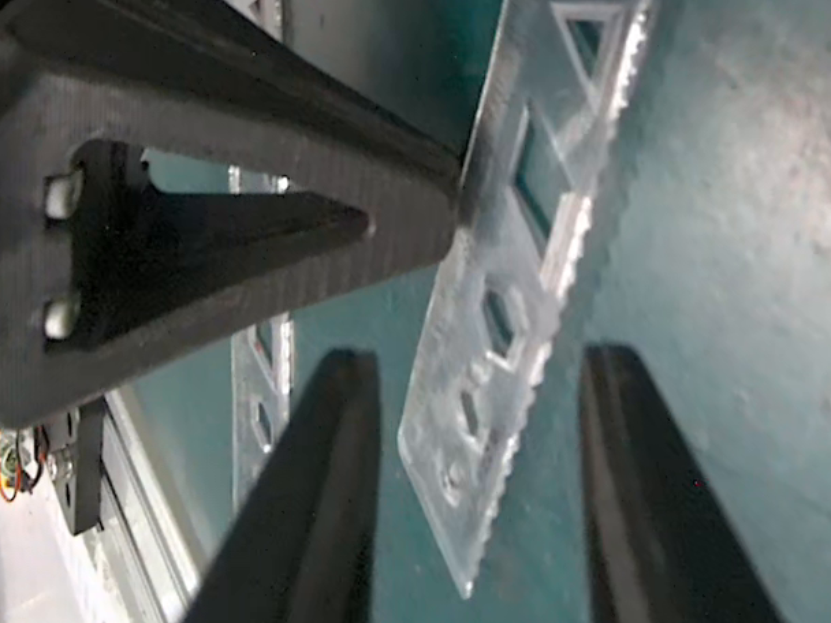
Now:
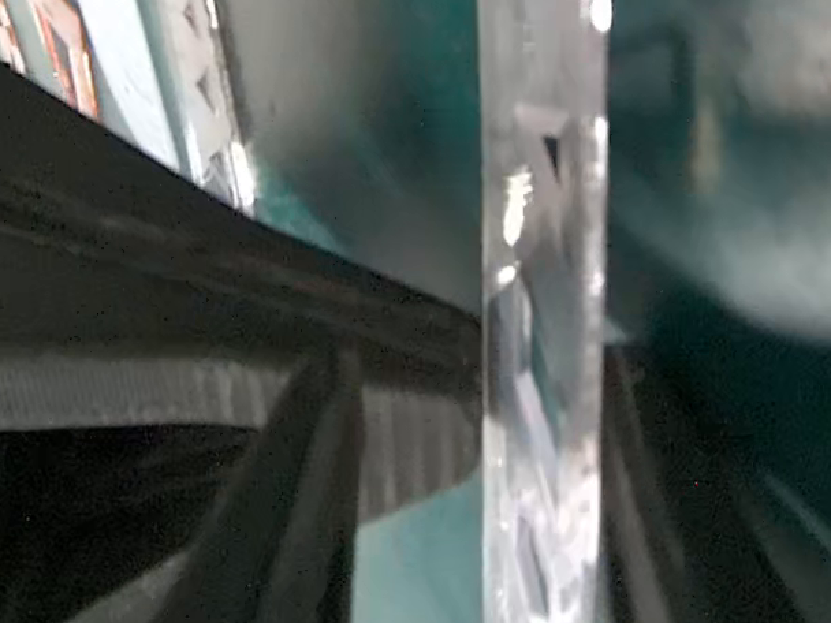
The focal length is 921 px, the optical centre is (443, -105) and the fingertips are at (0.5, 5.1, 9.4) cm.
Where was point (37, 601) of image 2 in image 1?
[124, 310]
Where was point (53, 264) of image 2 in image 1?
[189, 53]
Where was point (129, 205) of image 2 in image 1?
[231, 33]
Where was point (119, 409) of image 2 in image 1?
[227, 151]
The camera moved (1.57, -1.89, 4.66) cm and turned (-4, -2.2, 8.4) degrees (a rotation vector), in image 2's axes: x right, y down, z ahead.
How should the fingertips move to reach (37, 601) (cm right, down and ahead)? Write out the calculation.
Same point in image 1: (124, 310)
Lens distortion: small
Corrected for the turn = (124, 310) rotated by (4, 2.2, -8.4) degrees = (228, 268)
Disparity in y = 268 - 601 = -333 px
Pixels from centre = 268 - (-105) = 373 px
Depth = (focal length * move down - pixels from centre * move ahead) / disparity = (921 * (-1.89) - 373 * 4.66) / (-333) = (-1740.69 - 1738.18) / (-333) = -3478.87 / (-333) = 10.4 cm
Right of the camera ~ -4.7 cm
Down from the camera ~ 7.4 cm
Offset = (right, down, depth) - fingertips = (-4.7, 7.4, 10.4) - (0.5, 5.1, 9.4) = (-5.2, 2.3, 1.0) cm
Would closing now pinch that exact spot? no
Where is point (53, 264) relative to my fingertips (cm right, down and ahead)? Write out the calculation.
Same point in image 1: (189, 53)
Lens distortion: small
Corrected for the turn = (189, 53) rotated by (4, 2.2, -8.4) degrees = (250, 19)
Disparity in y = 19 - 264 = -245 px
Pixels from centre = 19 - (-105) = 124 px
Depth = (focal length * move down - pixels from centre * move ahead) / disparity = (921 * (-1.89) - 124 * 4.66) / (-245) = (-1740.69 - 577.84) / (-245) = -2318.53 / (-245) = 9.5 cm
Right of the camera ~ -4.0 cm
Down from the camera ~ 3.6 cm
Offset = (right, down, depth) - fingertips = (-4.0, 3.6, 9.5) - (0.5, 5.1, 9.4) = (-4.5, -1.5, 0.1) cm
Would closing now pinch that exact spot? maybe
